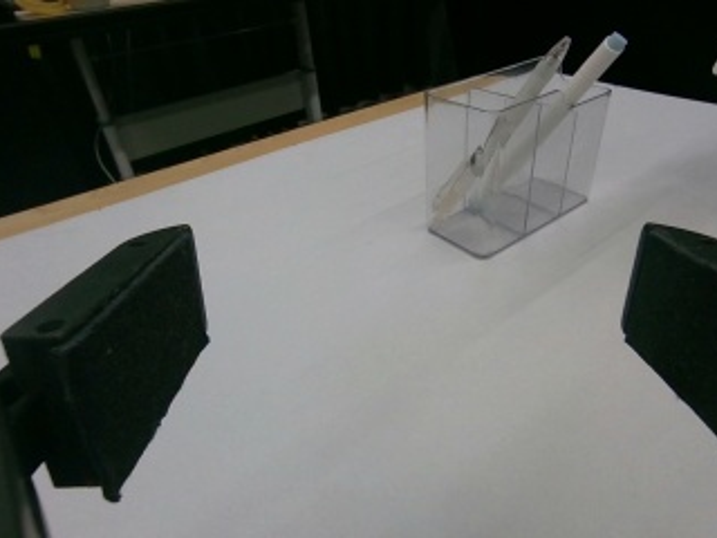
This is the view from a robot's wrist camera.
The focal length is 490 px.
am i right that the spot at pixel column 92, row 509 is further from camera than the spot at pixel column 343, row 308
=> no
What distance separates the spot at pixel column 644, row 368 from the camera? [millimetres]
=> 241
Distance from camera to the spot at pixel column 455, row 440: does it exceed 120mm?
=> yes
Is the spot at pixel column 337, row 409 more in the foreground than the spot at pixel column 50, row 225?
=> yes
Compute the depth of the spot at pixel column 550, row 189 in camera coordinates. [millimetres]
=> 341
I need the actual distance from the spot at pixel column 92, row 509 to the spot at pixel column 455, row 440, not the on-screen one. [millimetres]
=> 160
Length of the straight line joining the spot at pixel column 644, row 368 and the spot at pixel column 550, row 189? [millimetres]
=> 147
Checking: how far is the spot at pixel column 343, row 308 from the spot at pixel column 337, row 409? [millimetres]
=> 77
